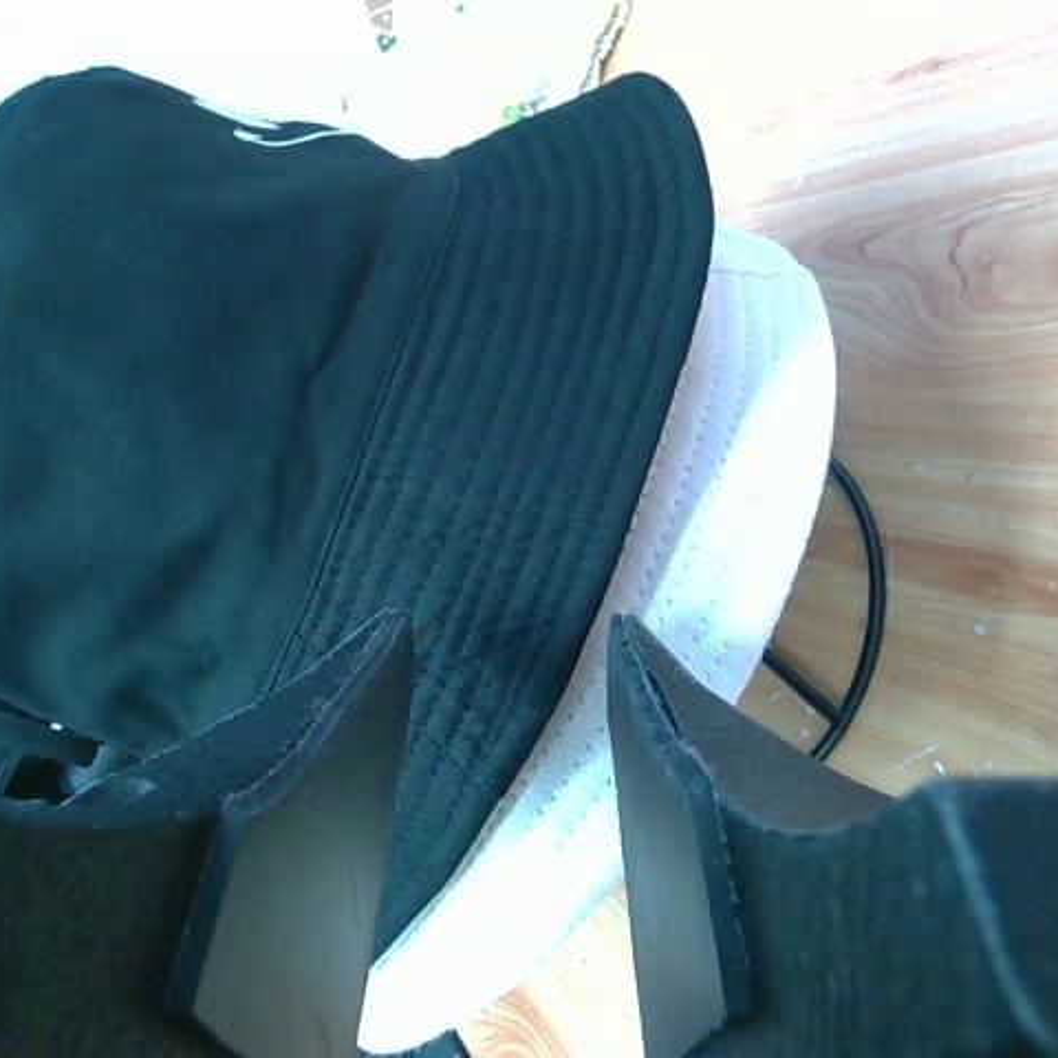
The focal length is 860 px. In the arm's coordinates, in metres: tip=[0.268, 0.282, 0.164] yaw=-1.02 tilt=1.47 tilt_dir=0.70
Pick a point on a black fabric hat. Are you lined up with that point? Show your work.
Black fabric hat: at (214, 386)
Where the gripper would land if lowered straight down: (558, 649)
Error right in the picture ≈ -0.026 m
Error up in the picture ≈ 0.049 m
Picture right, in the arm's axes = (cos(yaw), sin(yaw)) = (cos(-1.02), sin(-1.02)) = (0.523, -0.852)
Picture up, in the arm's axes = (-sin(yaw), cos(yaw)) = (0.852, 0.523)
Move = error right * picture right + error up * picture up = -0.026 * (0.523, -0.852) + 0.049 * (0.852, 0.523) = (0.028, 0.048) m
Goal = tip + move = (0.268, 0.282) + (0.028, 0.048) = (0.296, 0.330) m
Distance to move = sqrt(0.028^2 + 0.048^2) = 0.056 m
Lined up (within 0.02 m)? 0.056 >= 0.02, so no
